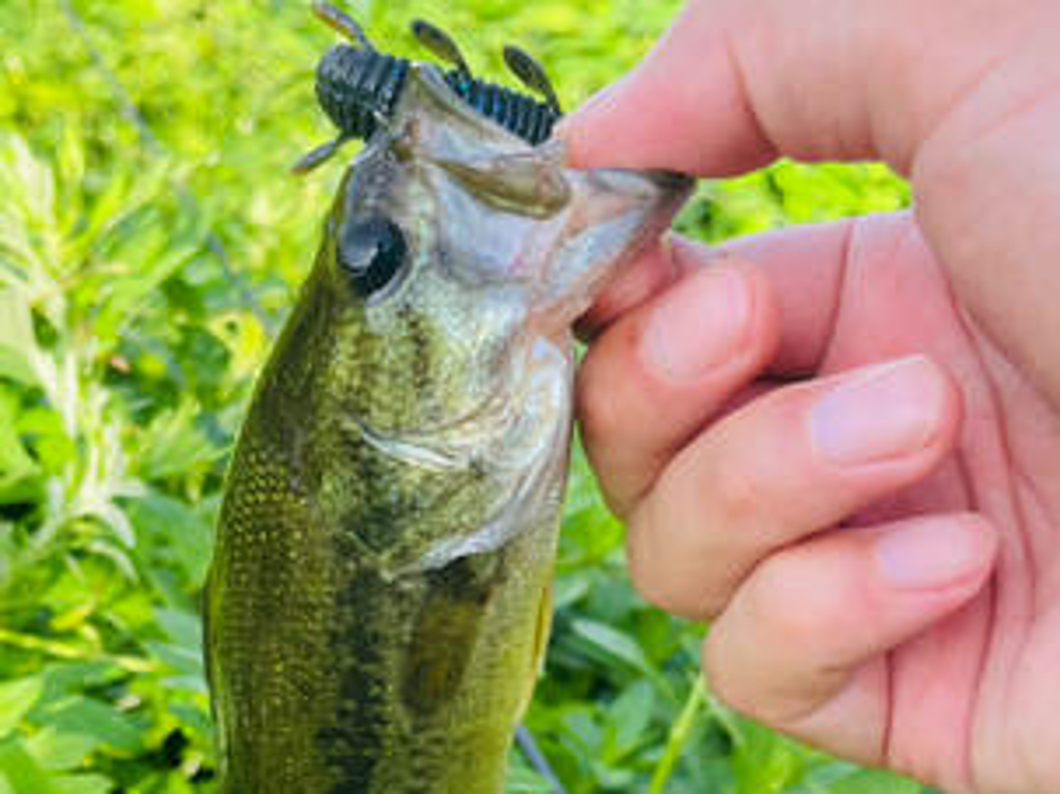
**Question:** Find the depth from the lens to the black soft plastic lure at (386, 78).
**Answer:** 22.3 cm.

